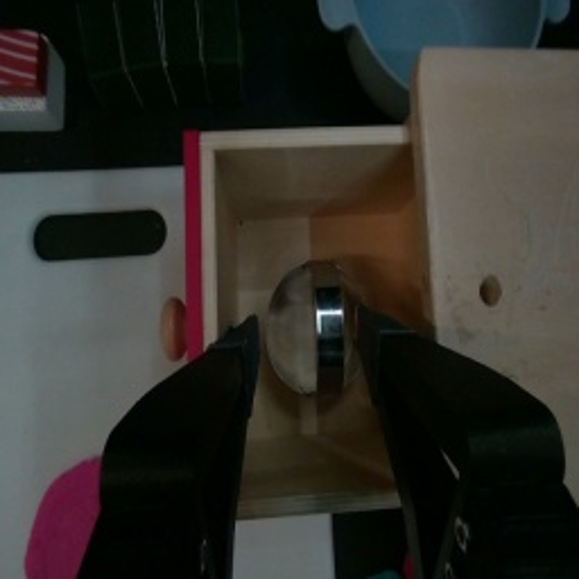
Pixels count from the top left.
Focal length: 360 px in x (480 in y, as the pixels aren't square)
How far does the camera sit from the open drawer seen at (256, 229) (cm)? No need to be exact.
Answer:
About 22 cm.
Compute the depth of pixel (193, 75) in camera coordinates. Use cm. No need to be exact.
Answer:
Approximately 21 cm.
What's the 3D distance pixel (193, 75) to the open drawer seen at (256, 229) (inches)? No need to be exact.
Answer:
I get 3 in.
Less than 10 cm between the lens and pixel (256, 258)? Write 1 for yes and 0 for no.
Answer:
0
